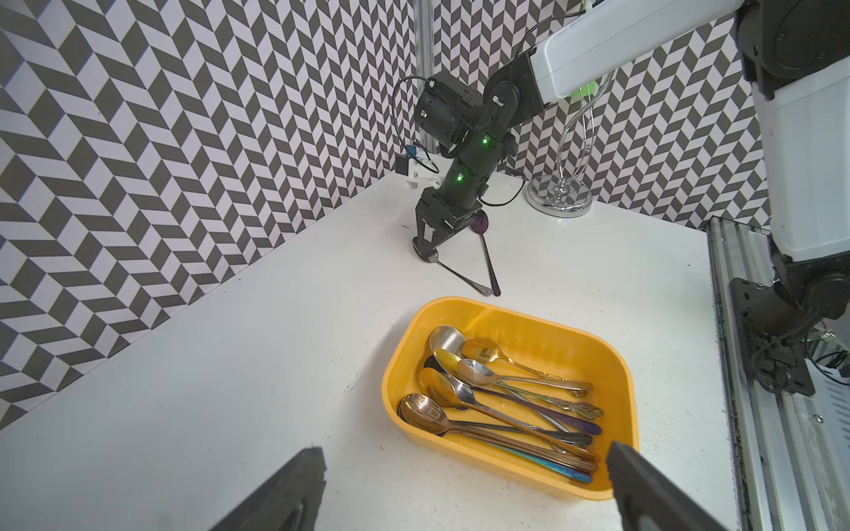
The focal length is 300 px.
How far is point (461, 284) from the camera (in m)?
0.471
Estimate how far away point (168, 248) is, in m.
0.404
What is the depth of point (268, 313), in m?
0.428
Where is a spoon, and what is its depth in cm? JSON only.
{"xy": [450, 391], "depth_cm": 33.3}
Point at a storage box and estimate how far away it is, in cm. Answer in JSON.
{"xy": [562, 351], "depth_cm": 35.6}
